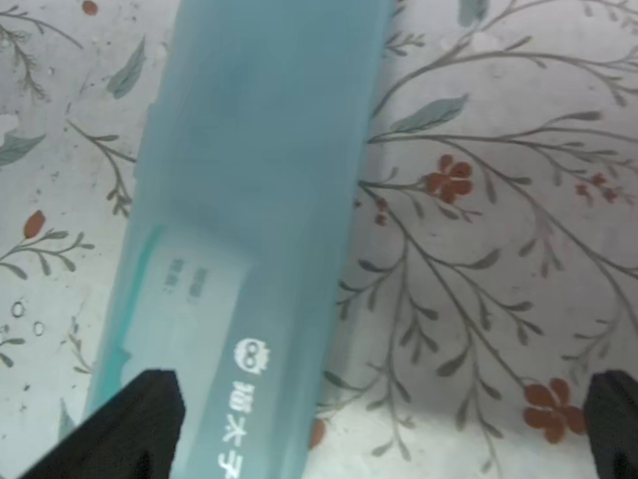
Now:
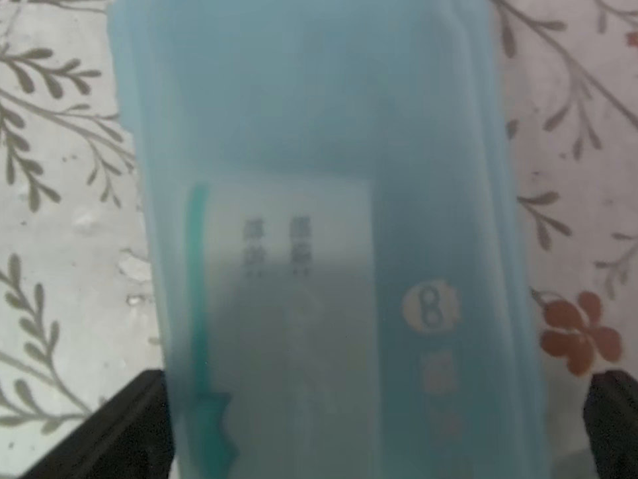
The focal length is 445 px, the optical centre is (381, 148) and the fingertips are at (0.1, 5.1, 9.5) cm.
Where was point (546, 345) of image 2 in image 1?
[528, 419]
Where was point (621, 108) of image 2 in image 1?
[575, 240]
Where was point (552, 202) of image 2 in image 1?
[527, 309]
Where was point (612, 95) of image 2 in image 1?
[568, 230]
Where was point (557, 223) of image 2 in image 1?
[532, 325]
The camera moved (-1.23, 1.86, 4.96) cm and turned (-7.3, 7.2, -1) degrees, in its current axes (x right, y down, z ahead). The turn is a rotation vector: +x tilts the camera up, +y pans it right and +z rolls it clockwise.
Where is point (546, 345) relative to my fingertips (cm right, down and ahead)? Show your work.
Same point in image 1: (528, 419)
Lens distortion: small
Without the rotation = (528, 419) rotated by (7.3, -7.2, 1) degrees = (457, 341)
Parallax in x = 457 - 546 = -89 px
Pixels from centre = 457 - 381 = 76 px
Depth = (focal length * move right - pixels from centre * move ahead) / parallax = (445 * (-1.23) - 76 * 4.96) / (-89) = (-547.35 - 376.96) / (-89) = -924.31 / (-89) = 10.4 cm
Right of the camera: about 3.9 cm
Down from the camera: about 4.3 cm
From the fingertips = (right, down, depth) - fingertips = (3.9, 4.3, 10.4) - (0.1, 5.1, 9.5) = (3.8, -0.8, 0.9) cm
Between the fingers? maybe
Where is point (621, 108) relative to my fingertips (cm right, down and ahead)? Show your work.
Same point in image 1: (575, 240)
Lens distortion: small
Without the rotation = (575, 240) rotated by (7.3, -7.2, 1) degrees = (508, 182)
Parallax in x = 508 - 621 = -113 px
Pixels from centre = 508 - 381 = 127 px
Depth = (focal length * move right - pixels from centre * move ahead) / parallax = (445 * (-1.23) - 127 * 4.96) / (-113) = (-547.35 - 629.92) / (-113) = -1177.27 / (-113) = 10.4 cm
Right of the camera = (x - centre x) * depth / focal length = (621 - 381) * 10.4 / 445 = 5.6 cm
Down from the camera = (y - centre y) * depth / focal length = (108 - 148) * 10.4 / 445 = -0.9 cm
From the fingertips = (right, down, depth) - fingertips = (5.6, -0.9, 10.4) - (0.1, 5.1, 9.5) = (5.5, -6.0, 0.9) cm
Between the fingers? no
